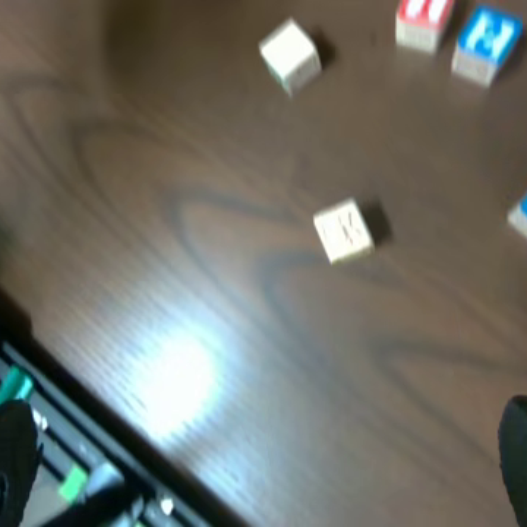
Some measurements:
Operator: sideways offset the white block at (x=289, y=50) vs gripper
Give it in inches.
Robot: right 0.7 inches
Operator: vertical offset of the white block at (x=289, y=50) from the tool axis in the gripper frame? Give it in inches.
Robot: up 2.7 inches
